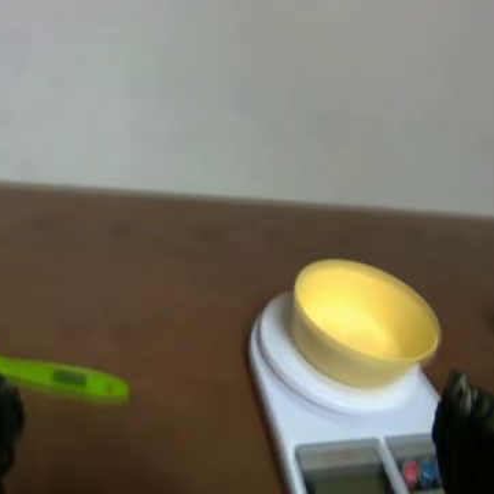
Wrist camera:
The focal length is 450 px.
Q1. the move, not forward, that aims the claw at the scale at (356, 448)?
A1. The move is 88 mm to the right and 195 mm down.

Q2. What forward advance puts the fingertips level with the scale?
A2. Still 150 mm.

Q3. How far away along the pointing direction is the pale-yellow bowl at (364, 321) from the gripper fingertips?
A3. Around 260 mm to go.

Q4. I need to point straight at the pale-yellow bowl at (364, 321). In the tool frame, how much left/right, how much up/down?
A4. Aligning the claw with the pale-yellow bowl at (364, 321) in the gripper's frame takes 119 mm to the right and 164 mm down.

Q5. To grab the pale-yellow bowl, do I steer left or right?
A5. I'm going with right.

